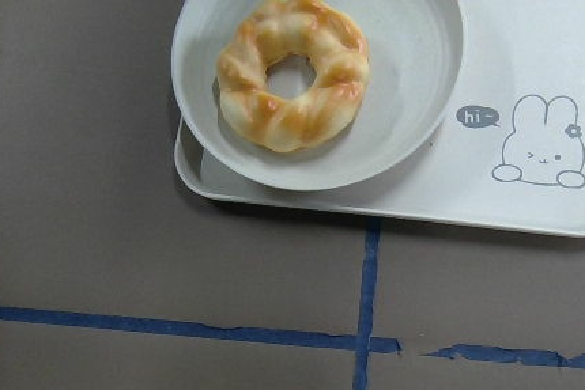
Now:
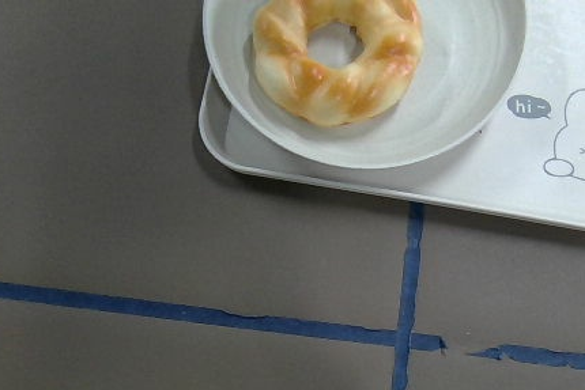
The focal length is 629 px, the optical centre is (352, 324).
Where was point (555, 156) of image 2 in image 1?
[504, 163]
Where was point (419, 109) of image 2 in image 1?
[372, 128]
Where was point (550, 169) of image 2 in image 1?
[498, 175]
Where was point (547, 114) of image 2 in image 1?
[495, 122]
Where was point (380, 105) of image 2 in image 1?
[330, 129]
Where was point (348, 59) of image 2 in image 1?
[305, 88]
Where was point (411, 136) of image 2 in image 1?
[364, 154]
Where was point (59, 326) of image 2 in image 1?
[66, 344]
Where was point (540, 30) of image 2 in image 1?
[488, 42]
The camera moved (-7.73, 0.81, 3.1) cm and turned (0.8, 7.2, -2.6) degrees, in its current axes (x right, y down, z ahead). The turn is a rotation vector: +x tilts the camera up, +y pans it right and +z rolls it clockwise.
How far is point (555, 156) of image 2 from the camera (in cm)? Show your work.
Match in image 1: (504, 163)
Lens distortion: small
Without the rotation = (504, 163) rotated by (-0.8, -7.2, 2.6) degrees = (429, 181)
Shift in x = 429 - 555 = -126 px
Pixels from centre = 429 - 352 = 77 px
Depth = (focal length * move right - pixels from centre * move ahead) / shift = (629 * (-7.73) - 77 * 3.1) / (-126) = (-4862.17 - 238.7) / (-126) = -5100.87 / (-126) = 40.5 cm
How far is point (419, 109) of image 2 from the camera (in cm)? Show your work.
Match in image 1: (372, 128)
Lens distortion: small
Without the rotation = (372, 128) rotated by (-0.8, -7.2, 2.6) degrees = (302, 136)
Shift in x = 302 - 419 = -117 px
Pixels from centre = 302 - 352 = -50 px
Depth = (focal length * move right - pixels from centre * move ahead) / shift = (629 * (-7.73) - (-50) * 3.1) / (-117) = (-4862.17 - (-155)) / (-117) = -4707.17 / (-117) = 40.2 cm
